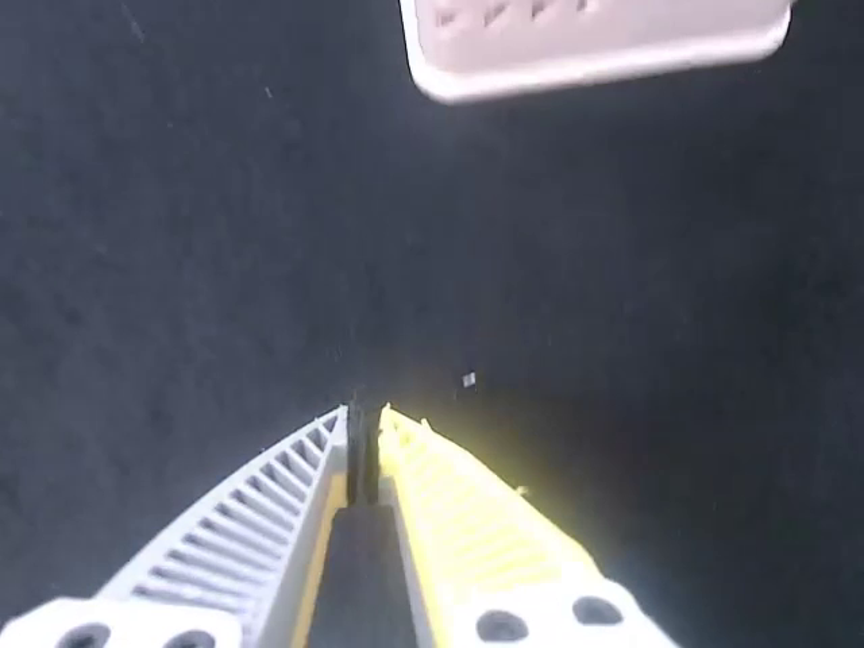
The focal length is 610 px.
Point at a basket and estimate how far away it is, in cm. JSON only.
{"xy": [594, 54], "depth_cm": 22.9}
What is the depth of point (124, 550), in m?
0.185
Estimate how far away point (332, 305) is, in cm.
20.8
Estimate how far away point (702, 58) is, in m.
0.229
